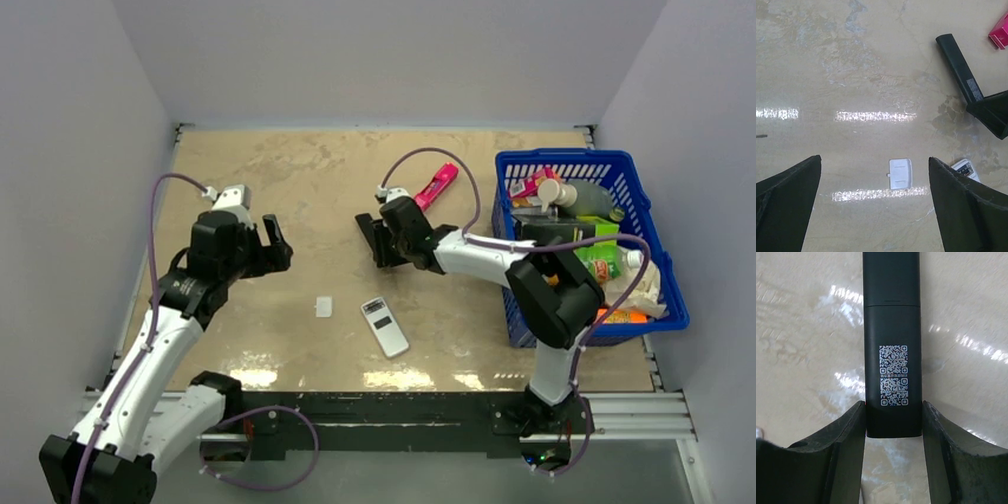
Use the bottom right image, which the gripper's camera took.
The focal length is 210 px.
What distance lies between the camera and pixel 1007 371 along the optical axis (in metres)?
0.151

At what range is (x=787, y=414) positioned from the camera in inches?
8.09

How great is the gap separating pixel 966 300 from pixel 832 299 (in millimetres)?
108

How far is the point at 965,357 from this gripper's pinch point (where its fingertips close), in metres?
0.067

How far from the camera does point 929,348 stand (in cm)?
16.3

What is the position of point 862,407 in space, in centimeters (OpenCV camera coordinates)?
(-1.2, 1.8, 13.0)

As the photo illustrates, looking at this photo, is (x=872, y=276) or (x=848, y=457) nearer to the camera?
(x=848, y=457)

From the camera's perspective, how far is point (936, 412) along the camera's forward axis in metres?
0.117

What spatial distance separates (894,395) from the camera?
13.6 cm

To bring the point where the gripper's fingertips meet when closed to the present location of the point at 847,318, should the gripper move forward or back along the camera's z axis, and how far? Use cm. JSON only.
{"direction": "forward", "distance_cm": 2.7}

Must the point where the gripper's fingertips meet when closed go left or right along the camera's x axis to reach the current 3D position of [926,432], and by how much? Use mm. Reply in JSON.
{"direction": "right", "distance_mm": 18}

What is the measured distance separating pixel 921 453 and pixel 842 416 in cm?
9.7

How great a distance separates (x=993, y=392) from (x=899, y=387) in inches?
3.14

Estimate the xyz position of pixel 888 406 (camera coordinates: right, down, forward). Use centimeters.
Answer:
(0.4, 1.9, 13.6)

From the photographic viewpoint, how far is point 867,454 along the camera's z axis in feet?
0.626

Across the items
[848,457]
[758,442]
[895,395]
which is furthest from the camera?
[895,395]

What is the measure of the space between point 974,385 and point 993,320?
0.051m

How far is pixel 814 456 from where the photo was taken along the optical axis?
2.19 inches

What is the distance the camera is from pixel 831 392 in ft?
0.624

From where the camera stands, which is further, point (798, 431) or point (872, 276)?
point (798, 431)

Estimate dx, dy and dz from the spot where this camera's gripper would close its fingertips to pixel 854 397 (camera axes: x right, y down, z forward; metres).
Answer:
(-0.033, -0.003, 0.037)

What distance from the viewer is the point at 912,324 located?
0.136 m

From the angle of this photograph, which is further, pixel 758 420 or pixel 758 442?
pixel 758 420

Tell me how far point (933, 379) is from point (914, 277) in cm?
7.7

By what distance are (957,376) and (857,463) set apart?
10.0 cm

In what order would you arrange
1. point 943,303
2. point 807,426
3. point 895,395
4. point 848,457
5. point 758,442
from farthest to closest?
point 807,426 → point 943,303 → point 895,395 → point 848,457 → point 758,442

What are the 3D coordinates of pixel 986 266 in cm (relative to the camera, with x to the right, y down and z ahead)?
(7.6, -8.1, 14.5)
